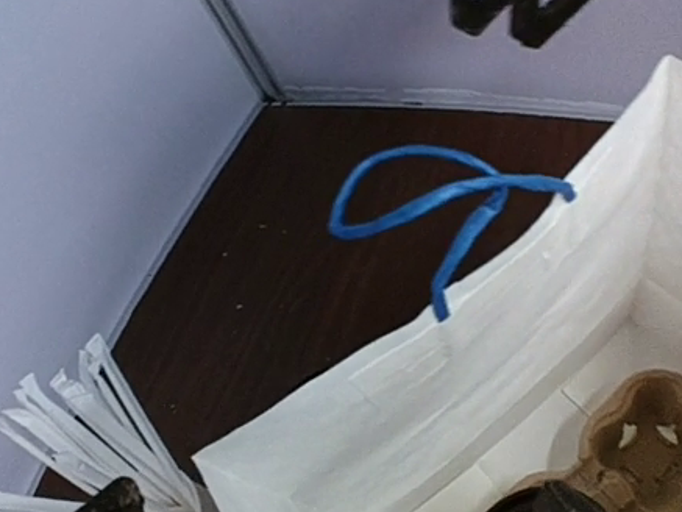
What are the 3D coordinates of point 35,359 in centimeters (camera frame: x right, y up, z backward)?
(-37.8, -13.1, -56.7)

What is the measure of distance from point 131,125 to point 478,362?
1.845 feet

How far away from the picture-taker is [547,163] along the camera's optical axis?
545 millimetres

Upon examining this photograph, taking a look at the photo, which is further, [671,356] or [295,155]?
[295,155]

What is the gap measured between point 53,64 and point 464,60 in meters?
0.510

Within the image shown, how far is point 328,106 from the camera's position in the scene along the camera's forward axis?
2.436 feet

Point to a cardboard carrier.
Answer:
(657, 439)

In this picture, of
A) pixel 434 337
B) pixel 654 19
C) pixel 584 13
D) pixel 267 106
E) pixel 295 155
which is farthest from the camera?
pixel 267 106

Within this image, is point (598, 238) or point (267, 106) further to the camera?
point (267, 106)

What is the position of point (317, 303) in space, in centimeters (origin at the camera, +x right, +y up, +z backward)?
(-2.5, -5.0, -55.5)

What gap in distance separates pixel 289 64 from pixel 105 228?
0.377m

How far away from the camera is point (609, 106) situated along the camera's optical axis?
1.843 feet

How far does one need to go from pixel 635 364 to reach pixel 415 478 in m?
0.215

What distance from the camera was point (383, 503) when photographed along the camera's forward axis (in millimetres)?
334

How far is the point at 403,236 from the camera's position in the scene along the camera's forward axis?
56.2 centimetres

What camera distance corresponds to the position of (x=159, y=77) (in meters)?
0.665

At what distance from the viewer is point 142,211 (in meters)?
0.681

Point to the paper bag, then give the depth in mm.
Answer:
[476,367], 268 mm

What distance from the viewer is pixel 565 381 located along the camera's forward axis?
0.412 metres
